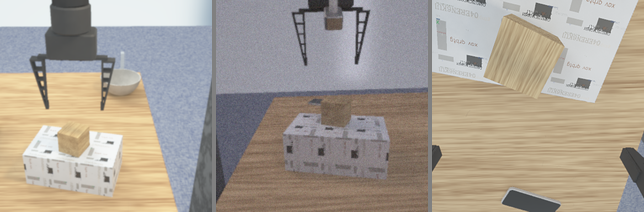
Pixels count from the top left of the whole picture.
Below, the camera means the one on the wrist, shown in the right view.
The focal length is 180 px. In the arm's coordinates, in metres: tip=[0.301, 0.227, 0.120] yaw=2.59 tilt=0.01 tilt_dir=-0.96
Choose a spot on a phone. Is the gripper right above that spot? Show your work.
Phone: at (529, 201)
Going straight down, the gripper lands at: (533, 97)
Error right in the picture: about -0.005 m
Error up in the picture: about -0.356 m
Picture right, in the arm's axes = (cos(yaw), sin(yaw)) = (cos(2.59), sin(2.59)) = (-0.852, 0.524)
Picture up, in the arm's axes = (-sin(yaw), cos(yaw)) = (-0.524, -0.852)
Move = error right * picture right + error up * picture up = -0.005 * (-0.852, 0.524) + (-0.356) * (-0.524, -0.852) = (0.191, 0.301) m
Target = tip + move = (0.301, 0.227) + (0.191, 0.301) = (0.492, 0.528) m
Distance to move = sqrt(0.191^2 + 0.301^2) = 0.356 m
Lined up (within 0.02 m)? 0.356 >= 0.02, so no
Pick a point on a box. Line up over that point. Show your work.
Box: at (571, 21)
Going straight down, the gripper lands at: (533, 97)
Error right in the picture: about 0.035 m
Error up in the picture: about 0.059 m
Picture right, in the arm's axes = (cos(yaw), sin(yaw)) = (cos(2.59), sin(2.59)) = (-0.852, 0.524)
Picture up, in the arm's axes = (-sin(yaw), cos(yaw)) = (-0.524, -0.852)
Move = error right * picture right + error up * picture up = 0.035 * (-0.852, 0.524) + 0.059 * (-0.524, -0.852) = (-0.061, -0.032) m
Target = tip + move = (0.301, 0.227) + (-0.061, -0.032) = (0.240, 0.195) m
Distance to move = sqrt((-0.061)^2 + (-0.032)^2) = 0.069 m
Lined up to begin with (within 0.02 m)? 0.069 >= 0.02, so no
